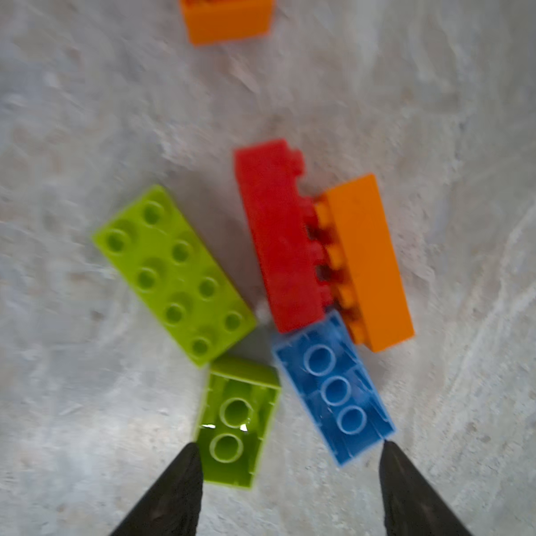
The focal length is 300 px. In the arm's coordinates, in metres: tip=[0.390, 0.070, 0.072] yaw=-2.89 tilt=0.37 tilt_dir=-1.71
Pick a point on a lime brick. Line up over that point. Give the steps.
Lime brick: at (148, 240)
Spot straight below the gripper: (276, 399)
Gap right in the picture ≈ -0.049 m
Gap up in the picture ≈ 0.063 m
Picture right, in the arm's axes = (cos(yaw), sin(yaw)) = (cos(-2.89), sin(-2.89)) = (-0.969, -0.249)
Picture up, in the arm's axes = (-sin(yaw), cos(yaw)) = (0.249, -0.969)
Move = gap right · picture right + gap up · picture up = -0.049 · (-0.969, -0.249) + 0.063 · (0.249, -0.969) = (0.063, -0.049) m
Target = tip + move = (0.390, 0.070) + (0.063, -0.049) = (0.453, 0.021) m
Length of the move = √(0.063² + (-0.049)²) = 0.080 m
Lined up before the move (within 0.02 m)? 0.080 ≥ 0.02, so no
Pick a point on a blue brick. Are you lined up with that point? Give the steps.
Blue brick: at (315, 354)
Spot straight below the gripper: (276, 399)
Gap right in the picture ≈ 0.018 m
Gap up in the picture ≈ 0.017 m
Picture right, in the arm's axes = (cos(yaw), sin(yaw)) = (cos(-2.89), sin(-2.89)) = (-0.969, -0.249)
Picture up, in the arm's axes = (-sin(yaw), cos(yaw)) = (0.249, -0.969)
Move = gap right · picture right + gap up · picture up = 0.018 · (-0.969, -0.249) + 0.017 · (0.249, -0.969) = (-0.013, -0.021) m
Target = tip + move = (0.390, 0.070) + (-0.013, -0.021) = (0.377, 0.049) m
Length of the move = √((-0.013)² + (-0.021)²) = 0.025 m
Lined up (within 0.02 m)? 0.025 ≥ 0.02, so no
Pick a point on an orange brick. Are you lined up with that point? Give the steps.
Orange brick: at (351, 216)
Spot straight below the gripper: (276, 399)
Gap right in the picture ≈ 0.028 m
Gap up in the picture ≈ 0.071 m
Picture right, in the arm's axes = (cos(yaw), sin(yaw)) = (cos(-2.89), sin(-2.89)) = (-0.969, -0.249)
Picture up, in the arm's axes = (-sin(yaw), cos(yaw)) = (0.249, -0.969)
Move = gap right · picture right + gap up · picture up = 0.028 · (-0.969, -0.249) + 0.071 · (0.249, -0.969) = (-0.009, -0.076) m
Target = tip + move = (0.390, 0.070) + (-0.009, -0.076) = (0.381, -0.006) m
Length of the move = √((-0.009)² + (-0.076)²) = 0.077 m
Lined up (within 0.02 m)? 0.077 ≥ 0.02, so no
